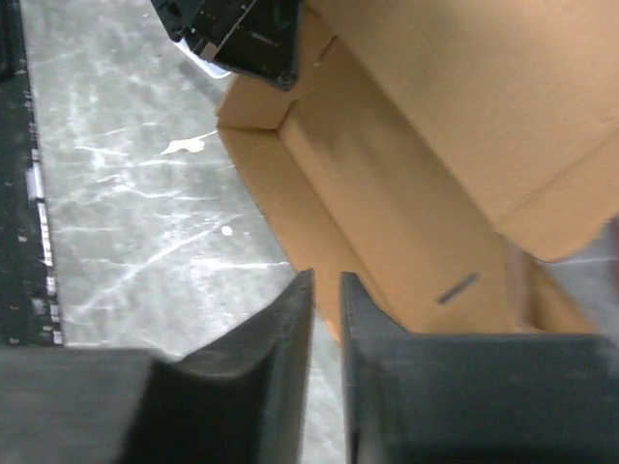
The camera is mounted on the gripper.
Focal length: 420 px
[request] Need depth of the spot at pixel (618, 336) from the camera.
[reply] About 0.234 meters from the camera.
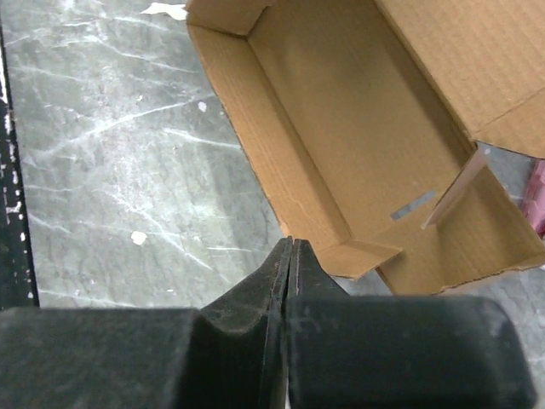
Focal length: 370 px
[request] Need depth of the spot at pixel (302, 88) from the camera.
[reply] About 0.240 meters from the camera.
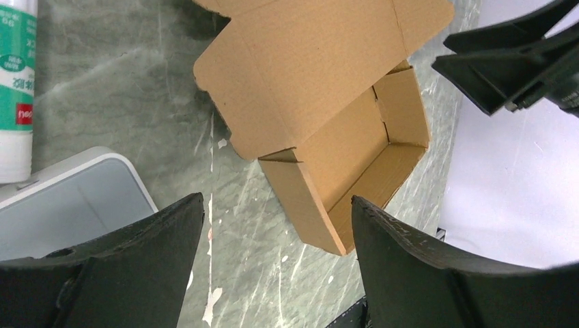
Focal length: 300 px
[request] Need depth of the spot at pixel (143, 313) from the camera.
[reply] About 0.089 meters from the camera.
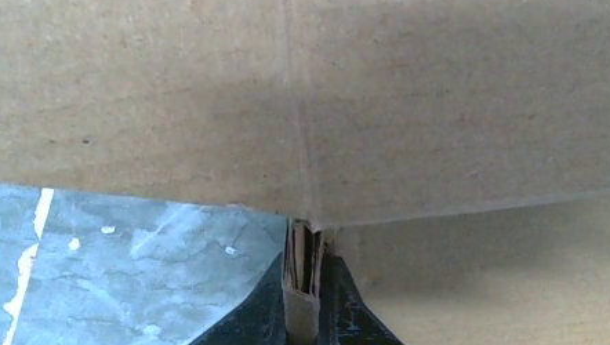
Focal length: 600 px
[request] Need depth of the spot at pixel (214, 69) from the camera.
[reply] About 0.081 meters from the camera.
